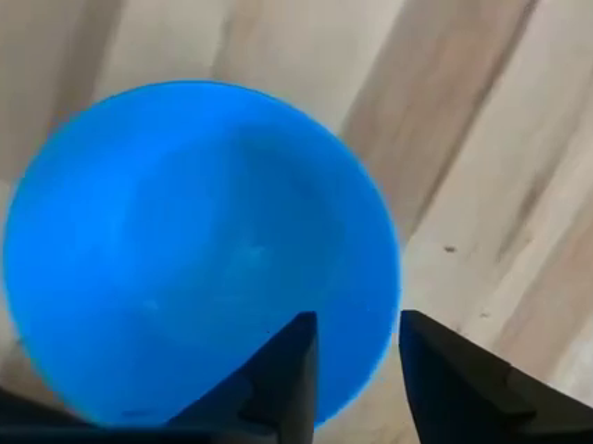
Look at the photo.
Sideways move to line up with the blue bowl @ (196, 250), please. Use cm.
Just about 6.4 centimeters to the left.
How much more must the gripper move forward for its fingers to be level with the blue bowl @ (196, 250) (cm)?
About 8.4 centimeters.
